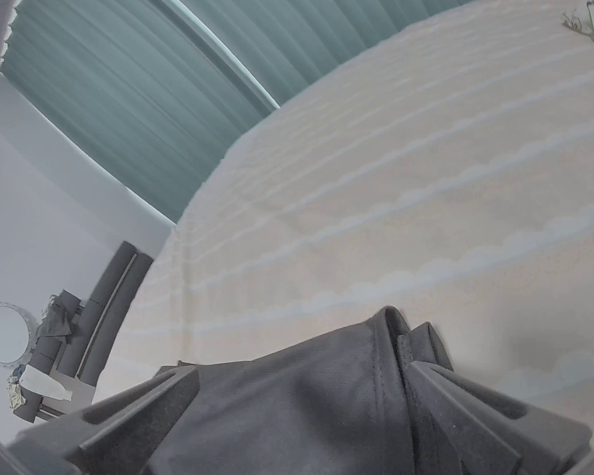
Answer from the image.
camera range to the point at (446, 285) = 12.0 cm.
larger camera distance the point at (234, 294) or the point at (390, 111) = The point at (390, 111).
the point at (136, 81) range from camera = 124.0 cm.
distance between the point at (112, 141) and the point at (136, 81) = 60.5 cm.
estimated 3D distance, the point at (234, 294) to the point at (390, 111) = 33.5 cm.
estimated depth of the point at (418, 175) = 19.1 cm.
